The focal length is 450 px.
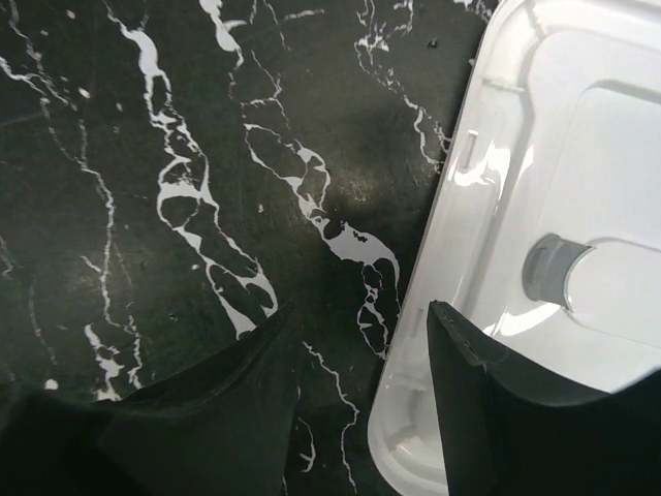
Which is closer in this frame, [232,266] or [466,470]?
[466,470]

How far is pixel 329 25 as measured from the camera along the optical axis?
17.7cm

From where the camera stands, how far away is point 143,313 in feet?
0.679

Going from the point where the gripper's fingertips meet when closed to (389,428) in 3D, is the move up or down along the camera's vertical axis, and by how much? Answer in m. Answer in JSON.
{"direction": "down", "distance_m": 0.063}

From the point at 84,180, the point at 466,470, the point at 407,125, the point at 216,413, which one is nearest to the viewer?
the point at 216,413

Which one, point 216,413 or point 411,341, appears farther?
point 411,341

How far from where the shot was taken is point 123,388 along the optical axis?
0.215 meters

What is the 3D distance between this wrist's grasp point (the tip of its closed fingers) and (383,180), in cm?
6.1

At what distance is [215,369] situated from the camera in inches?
3.55

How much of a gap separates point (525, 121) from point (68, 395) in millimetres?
235

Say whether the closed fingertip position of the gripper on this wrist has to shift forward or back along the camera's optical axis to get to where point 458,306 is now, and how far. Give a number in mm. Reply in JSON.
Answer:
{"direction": "forward", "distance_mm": 36}

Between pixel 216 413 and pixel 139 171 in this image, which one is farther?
pixel 139 171

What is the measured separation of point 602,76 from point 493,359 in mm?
133

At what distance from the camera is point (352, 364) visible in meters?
0.199

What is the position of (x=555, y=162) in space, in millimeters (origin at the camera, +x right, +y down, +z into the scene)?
(88, -34, 169)

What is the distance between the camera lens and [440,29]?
172 mm

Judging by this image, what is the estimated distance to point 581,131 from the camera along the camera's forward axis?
166 mm

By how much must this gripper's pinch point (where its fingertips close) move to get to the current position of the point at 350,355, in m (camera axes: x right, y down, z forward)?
(0.003, 0.029, 0.049)

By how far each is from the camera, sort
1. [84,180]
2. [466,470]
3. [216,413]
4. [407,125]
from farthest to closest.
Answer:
[84,180], [407,125], [466,470], [216,413]

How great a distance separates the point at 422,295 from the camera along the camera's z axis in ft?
0.615

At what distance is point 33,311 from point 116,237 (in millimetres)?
54

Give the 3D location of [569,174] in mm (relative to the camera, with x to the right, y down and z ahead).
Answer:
(95, -29, 169)

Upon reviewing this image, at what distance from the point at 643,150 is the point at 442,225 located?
0.084 m

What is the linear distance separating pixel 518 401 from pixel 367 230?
0.132m

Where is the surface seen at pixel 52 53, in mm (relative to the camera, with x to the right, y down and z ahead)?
(-113, -80, 193)

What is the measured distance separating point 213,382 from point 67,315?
6.38 inches

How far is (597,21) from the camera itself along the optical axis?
0.157 metres
